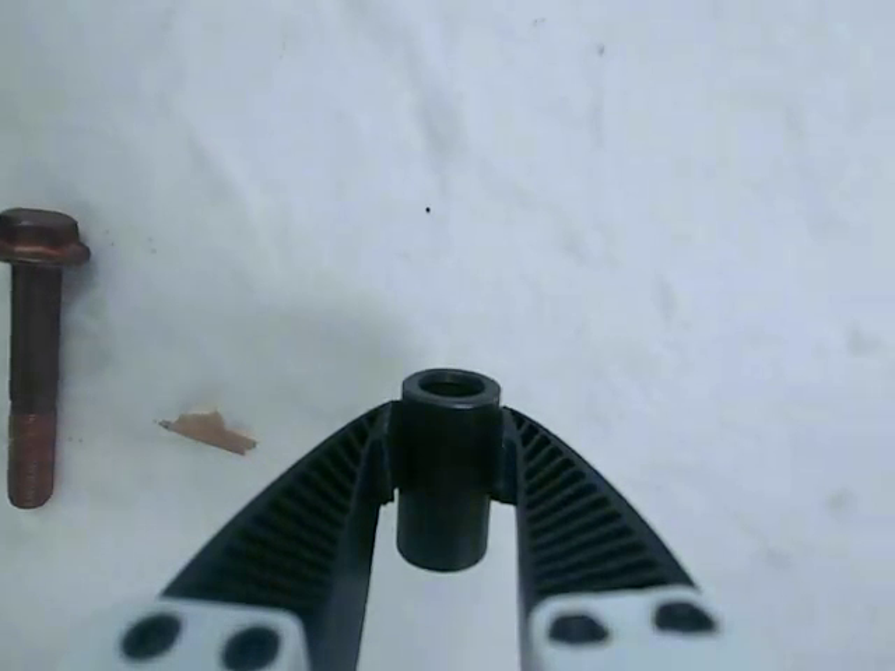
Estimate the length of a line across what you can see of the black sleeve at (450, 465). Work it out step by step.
Real size ≈ 4.1 cm
Opposite edges: (450, 369), (450, 572)
Apparent size = 572 − 369 = 203 px
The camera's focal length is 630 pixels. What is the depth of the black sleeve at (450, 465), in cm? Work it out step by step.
Distance = focal length × real size / apparent size = 630 × 4.1 / 203 = 12.7 cm
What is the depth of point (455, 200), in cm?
15.9
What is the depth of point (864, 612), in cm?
19.0
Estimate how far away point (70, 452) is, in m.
0.17
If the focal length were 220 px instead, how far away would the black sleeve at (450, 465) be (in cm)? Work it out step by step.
Distance = focal length × real size / apparent size = 220 × 4.1 / 203 = 4.4 cm
